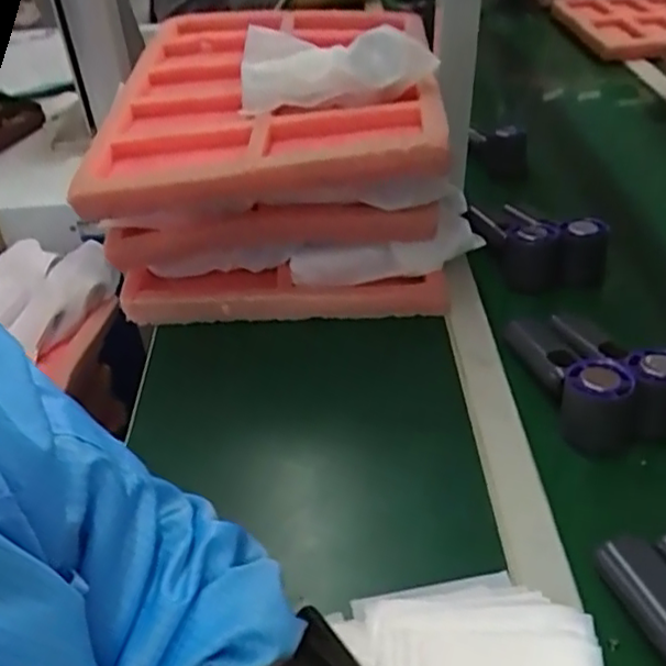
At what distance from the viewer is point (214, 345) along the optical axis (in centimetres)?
66.4

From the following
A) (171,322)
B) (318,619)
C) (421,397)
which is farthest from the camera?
(171,322)

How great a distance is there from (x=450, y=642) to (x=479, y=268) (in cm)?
41.9

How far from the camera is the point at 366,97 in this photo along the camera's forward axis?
59.8 cm

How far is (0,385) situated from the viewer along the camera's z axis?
0.876ft

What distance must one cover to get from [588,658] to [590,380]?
0.219m

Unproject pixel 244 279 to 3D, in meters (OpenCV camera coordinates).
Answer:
(-0.091, -0.055, 0.694)

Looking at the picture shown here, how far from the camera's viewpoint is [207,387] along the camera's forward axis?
0.661 metres

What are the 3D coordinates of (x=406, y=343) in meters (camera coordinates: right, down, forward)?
(0.072, 0.010, 0.664)

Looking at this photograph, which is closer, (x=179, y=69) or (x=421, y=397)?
(x=421, y=397)

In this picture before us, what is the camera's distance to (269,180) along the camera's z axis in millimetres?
558

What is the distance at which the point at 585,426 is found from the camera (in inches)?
21.41

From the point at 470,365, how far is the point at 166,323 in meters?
0.301

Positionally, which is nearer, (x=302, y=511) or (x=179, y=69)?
(x=302, y=511)

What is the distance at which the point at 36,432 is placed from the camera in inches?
10.91

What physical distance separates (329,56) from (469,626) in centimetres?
45.9

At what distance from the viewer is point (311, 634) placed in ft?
1.272

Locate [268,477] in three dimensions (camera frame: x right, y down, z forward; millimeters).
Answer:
(-61, 137, 638)

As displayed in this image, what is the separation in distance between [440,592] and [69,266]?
0.563m

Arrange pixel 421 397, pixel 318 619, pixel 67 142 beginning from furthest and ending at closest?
pixel 67 142, pixel 421 397, pixel 318 619

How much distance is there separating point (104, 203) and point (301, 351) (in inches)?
8.81

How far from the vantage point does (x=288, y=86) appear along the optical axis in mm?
604
